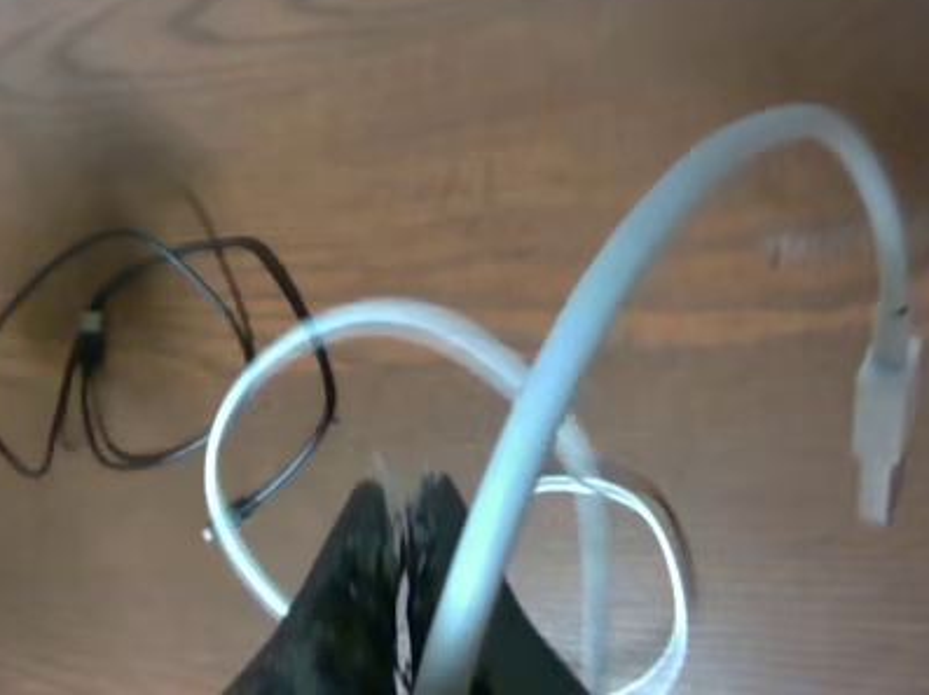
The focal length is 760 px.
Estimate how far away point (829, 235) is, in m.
0.333
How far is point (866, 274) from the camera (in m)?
0.323
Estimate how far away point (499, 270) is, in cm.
39.1
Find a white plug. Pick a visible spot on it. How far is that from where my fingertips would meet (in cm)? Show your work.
Where the fingertips would meet: pixel (382, 549), depth ≈ 9.5 cm
White plug: pixel (888, 380), depth ≈ 31.1 cm
Ahead = object depth - fingertip depth = 31.1 - 9.5 = 21.6 cm
Right of the fingertips ≈ 20.8 cm
Down from the fingertips ≈ 1.1 cm
Total distance = √(ahead² + right² + down²) = √(21.6² + 20.8² + 1.1²) = 30.0 cm
